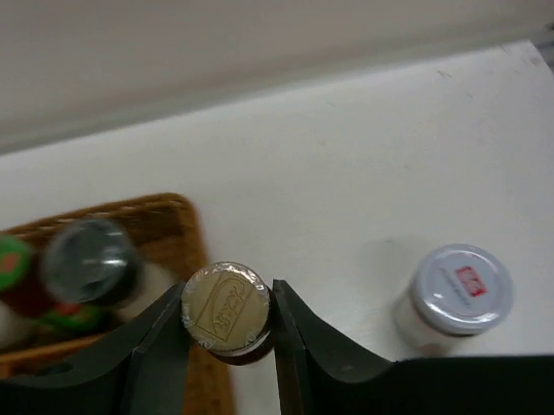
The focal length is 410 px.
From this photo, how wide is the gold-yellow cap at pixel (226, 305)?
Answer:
2.6 centimeters.
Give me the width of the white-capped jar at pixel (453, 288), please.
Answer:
6.0 centimeters.
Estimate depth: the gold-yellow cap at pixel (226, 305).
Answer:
11.8 centimeters.
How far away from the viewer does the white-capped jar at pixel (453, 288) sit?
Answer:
27.1 centimeters.
